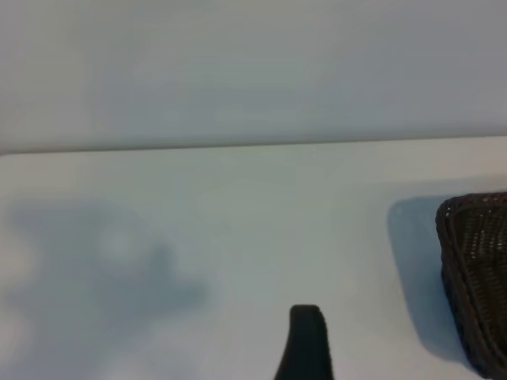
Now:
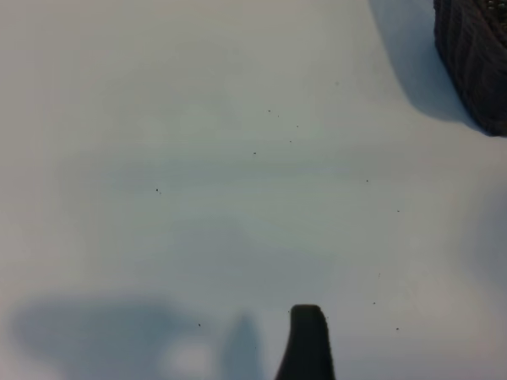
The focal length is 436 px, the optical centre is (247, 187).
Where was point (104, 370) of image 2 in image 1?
out of view
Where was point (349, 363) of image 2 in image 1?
out of view
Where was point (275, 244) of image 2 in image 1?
out of view
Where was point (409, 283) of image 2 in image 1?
out of view
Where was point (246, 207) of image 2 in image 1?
out of view
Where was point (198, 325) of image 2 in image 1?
out of view
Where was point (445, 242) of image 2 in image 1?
out of view
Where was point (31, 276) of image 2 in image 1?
out of view
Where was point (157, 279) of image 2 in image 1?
out of view
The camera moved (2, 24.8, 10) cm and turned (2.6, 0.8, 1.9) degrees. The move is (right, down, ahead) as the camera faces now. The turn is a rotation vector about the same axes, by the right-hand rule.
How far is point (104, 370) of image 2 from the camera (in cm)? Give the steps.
Match in image 1: out of view, so can't triangulate
Estimated depth ~ 30.2 cm
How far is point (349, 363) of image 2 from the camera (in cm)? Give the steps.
Match in image 1: out of view, so can't triangulate
Estimated depth ~ 31.3 cm
